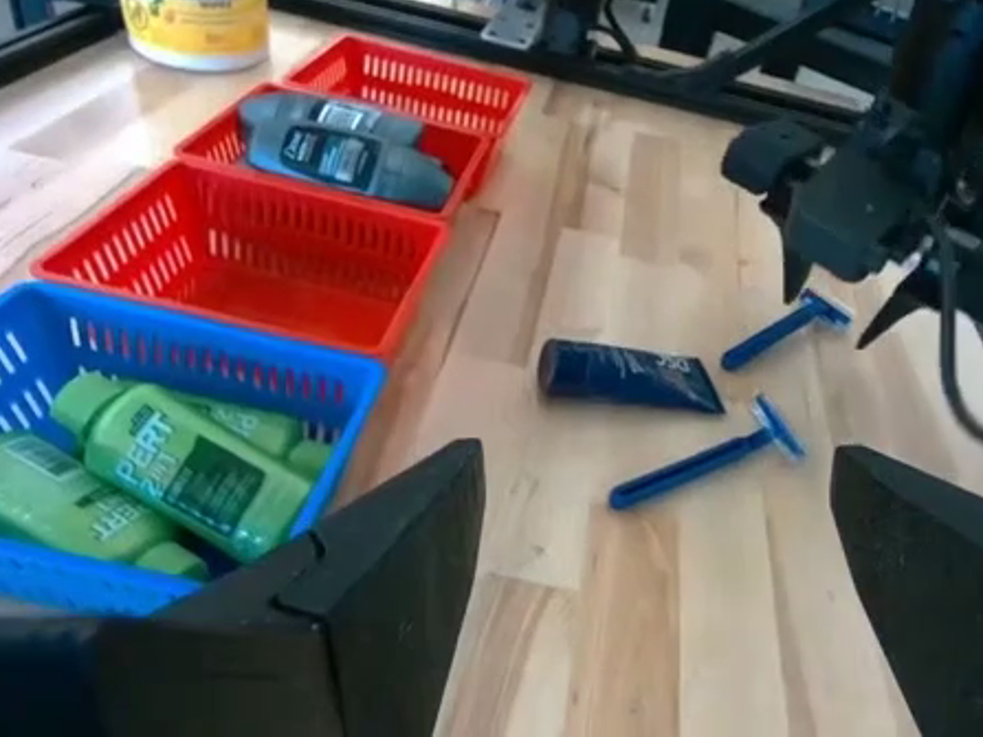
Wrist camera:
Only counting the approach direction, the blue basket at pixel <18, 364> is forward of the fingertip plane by 17.1 centimetres.
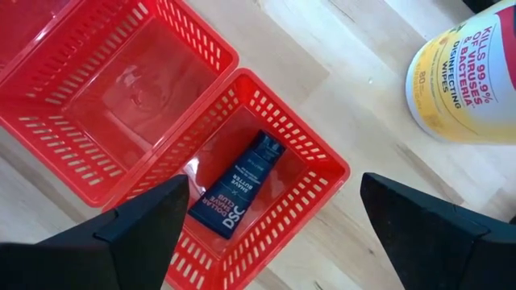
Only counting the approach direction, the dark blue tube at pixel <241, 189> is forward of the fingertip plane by 10.3 centimetres.
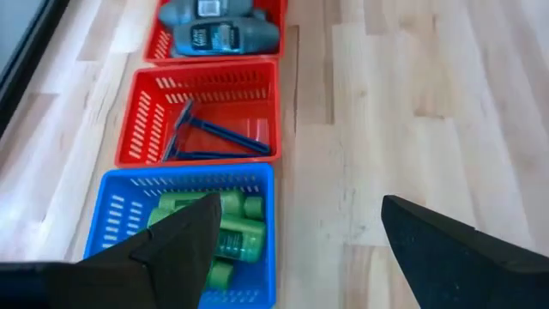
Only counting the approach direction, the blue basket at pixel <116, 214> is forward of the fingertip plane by 11.9 centimetres.
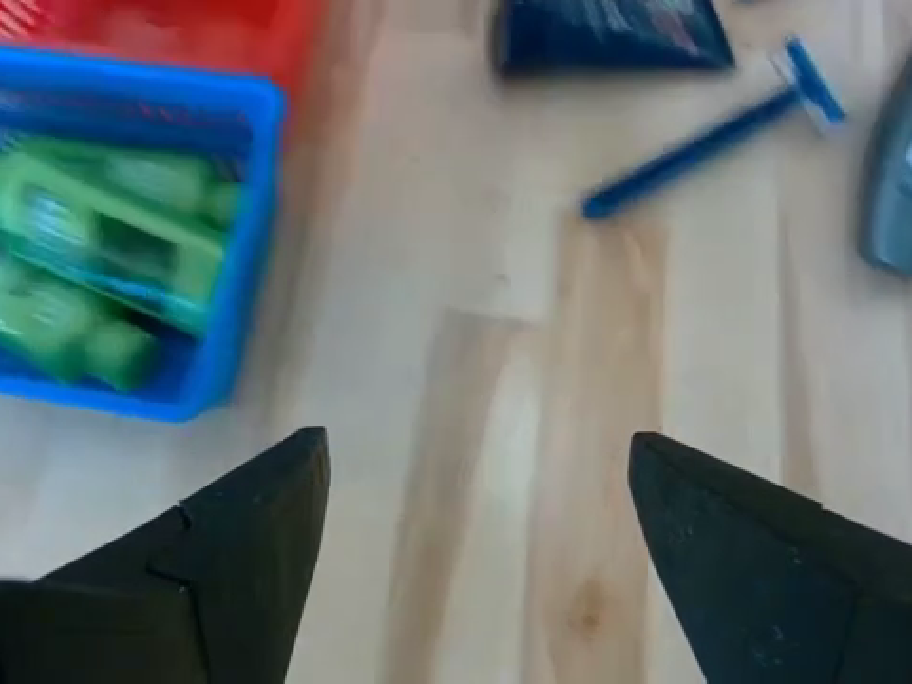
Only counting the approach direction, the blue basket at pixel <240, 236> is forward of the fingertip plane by 9.9 centimetres.
